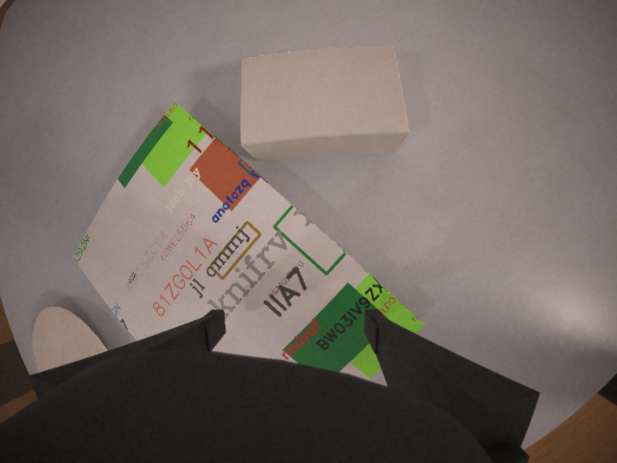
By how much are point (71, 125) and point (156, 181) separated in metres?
0.158

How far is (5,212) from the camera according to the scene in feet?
0.737

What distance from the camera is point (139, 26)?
20.4cm

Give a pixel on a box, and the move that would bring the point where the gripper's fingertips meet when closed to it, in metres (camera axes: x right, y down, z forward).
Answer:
[322, 103], offset (0.016, -0.119, -0.004)

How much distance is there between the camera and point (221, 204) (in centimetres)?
17.3

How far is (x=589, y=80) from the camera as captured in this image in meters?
0.165

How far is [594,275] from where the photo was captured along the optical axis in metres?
0.168

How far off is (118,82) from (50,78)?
14.4cm

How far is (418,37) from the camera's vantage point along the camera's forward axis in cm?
18.2

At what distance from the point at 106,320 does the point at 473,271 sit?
303mm

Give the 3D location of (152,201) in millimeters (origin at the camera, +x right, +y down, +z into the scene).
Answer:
(-106, -21, 177)

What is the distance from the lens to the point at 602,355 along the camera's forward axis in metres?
0.165

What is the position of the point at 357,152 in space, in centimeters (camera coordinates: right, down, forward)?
(3.2, -5.2, 18.4)

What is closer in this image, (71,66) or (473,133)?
(473,133)

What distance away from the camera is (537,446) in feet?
2.940

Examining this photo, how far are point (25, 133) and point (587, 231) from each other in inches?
23.88

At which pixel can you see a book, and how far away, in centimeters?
(228,257), 17.3 centimeters

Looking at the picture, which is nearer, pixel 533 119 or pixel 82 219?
pixel 533 119
